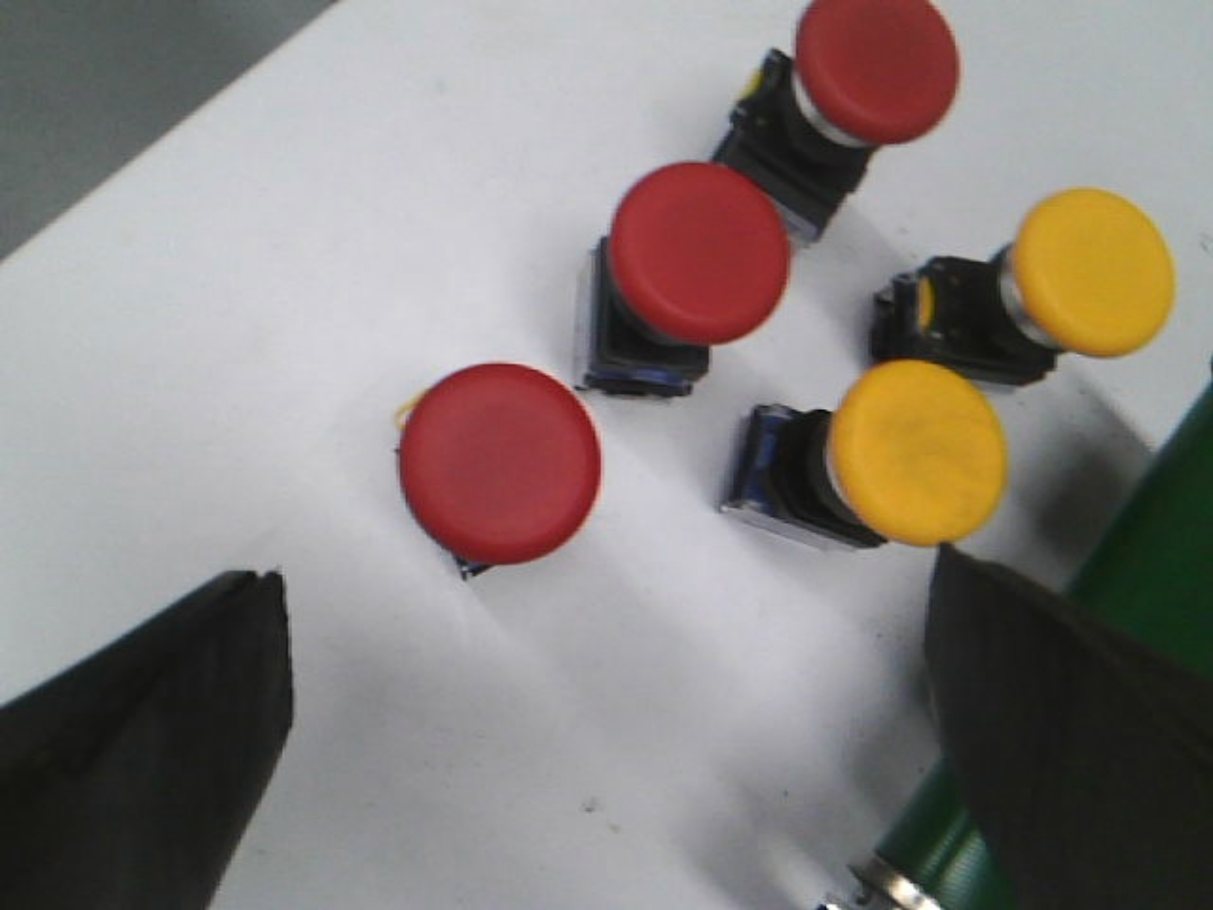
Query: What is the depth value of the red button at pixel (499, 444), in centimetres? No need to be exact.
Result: 17 centimetres from the camera.
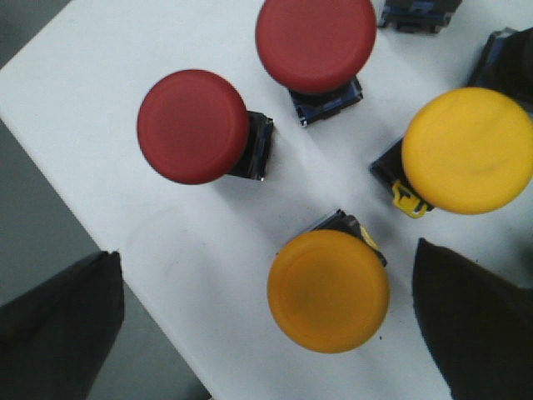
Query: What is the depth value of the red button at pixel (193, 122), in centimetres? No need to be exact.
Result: 13 centimetres from the camera.
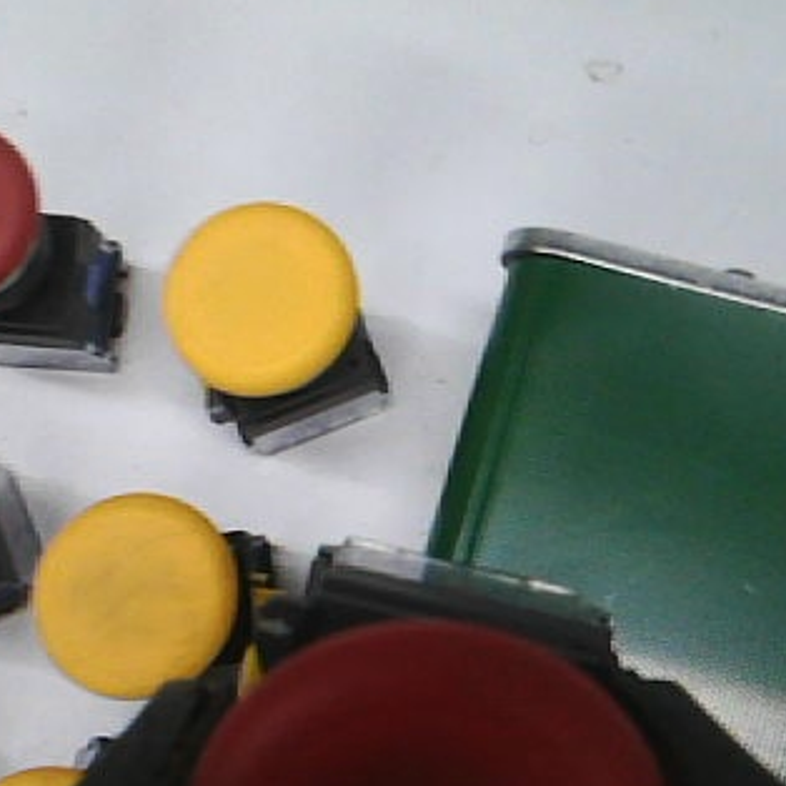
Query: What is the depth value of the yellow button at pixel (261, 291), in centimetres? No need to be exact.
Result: 24 centimetres from the camera.
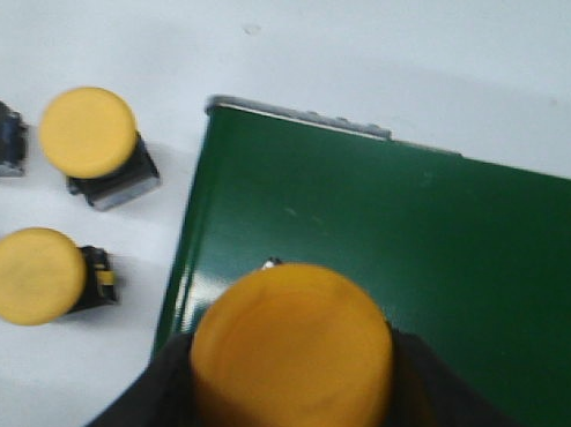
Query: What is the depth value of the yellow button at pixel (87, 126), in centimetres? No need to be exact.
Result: 23 centimetres from the camera.
